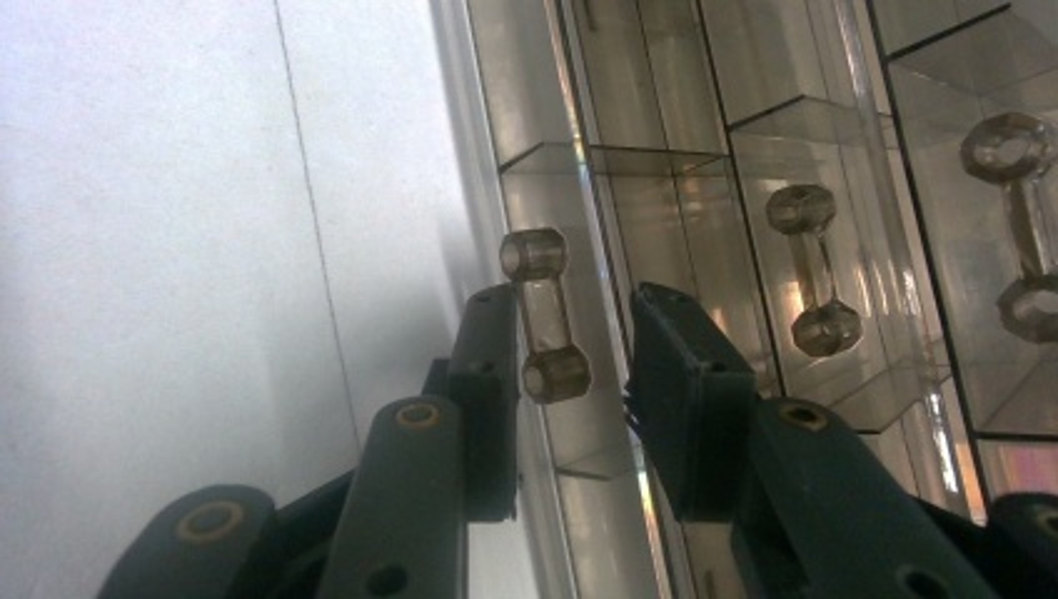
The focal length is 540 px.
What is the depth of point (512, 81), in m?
0.12
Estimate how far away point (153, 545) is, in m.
0.05
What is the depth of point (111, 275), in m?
0.08
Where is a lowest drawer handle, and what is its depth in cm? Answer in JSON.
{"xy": [557, 368], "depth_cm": 10.5}
